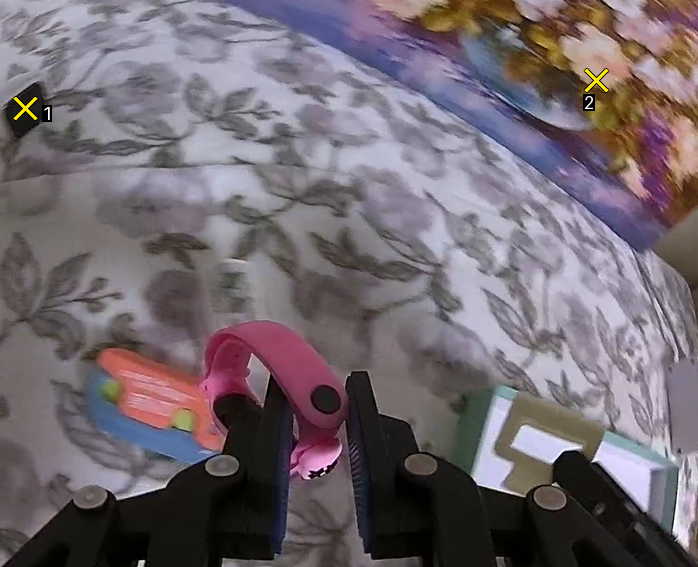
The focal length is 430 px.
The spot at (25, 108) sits twenty centimetres from the camera.
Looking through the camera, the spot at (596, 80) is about thirty-three centimetres away.
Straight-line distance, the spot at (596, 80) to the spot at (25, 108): forty-eight centimetres.
